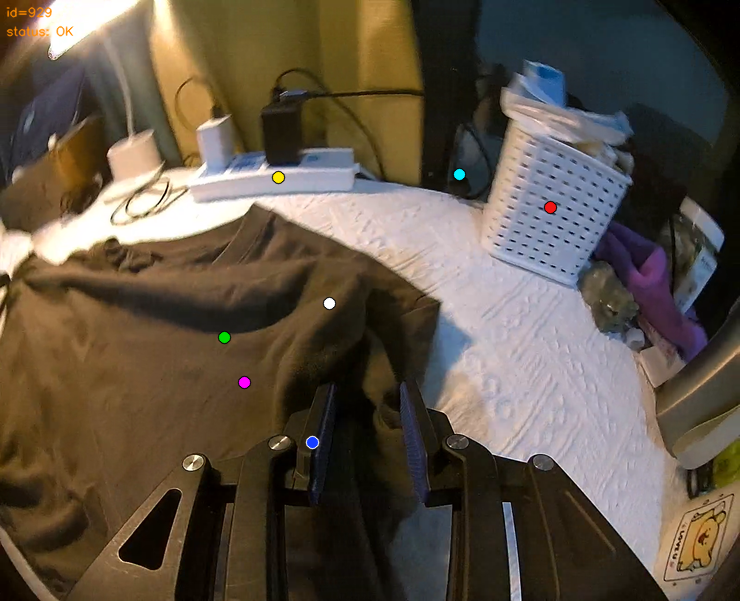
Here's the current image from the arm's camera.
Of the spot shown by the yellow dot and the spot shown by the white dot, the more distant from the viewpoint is the spot shown by the yellow dot.
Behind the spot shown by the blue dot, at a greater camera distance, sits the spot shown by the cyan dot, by 19 centimeters.
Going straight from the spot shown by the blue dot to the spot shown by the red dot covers 21 centimeters.
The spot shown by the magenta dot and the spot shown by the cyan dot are 28 centimeters apart.
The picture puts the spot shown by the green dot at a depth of 16 centimeters.
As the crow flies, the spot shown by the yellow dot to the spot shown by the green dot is 18 centimeters.
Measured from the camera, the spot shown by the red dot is 17 centimeters away.
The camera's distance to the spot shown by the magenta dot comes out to 14 centimeters.
